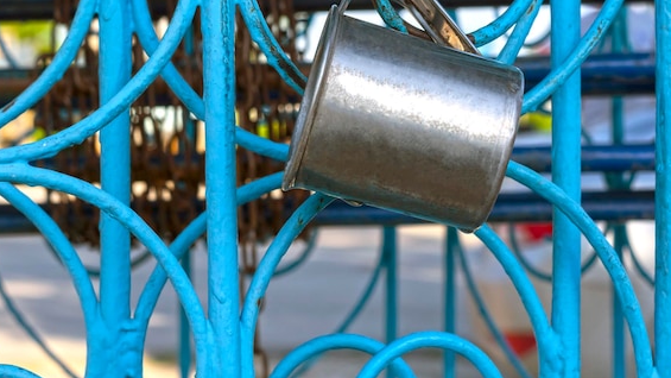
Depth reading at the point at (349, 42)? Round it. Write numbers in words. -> twenty inches
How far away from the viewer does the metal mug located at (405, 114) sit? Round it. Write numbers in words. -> twenty inches
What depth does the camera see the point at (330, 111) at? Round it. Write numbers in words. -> twenty inches
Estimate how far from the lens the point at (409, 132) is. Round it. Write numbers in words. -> twenty inches
